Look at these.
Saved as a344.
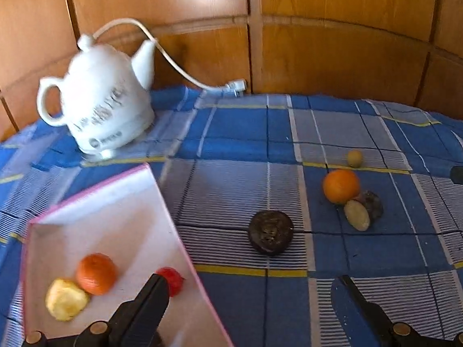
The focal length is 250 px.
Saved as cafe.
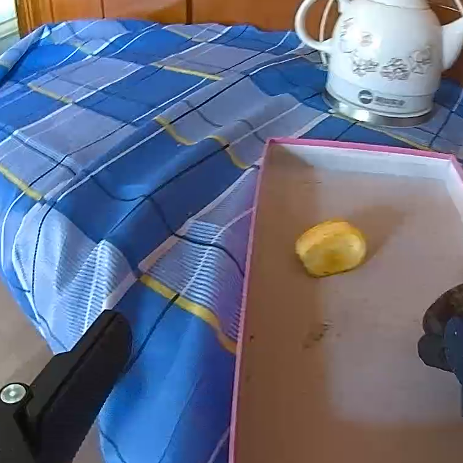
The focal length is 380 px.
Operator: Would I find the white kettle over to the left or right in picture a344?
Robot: left
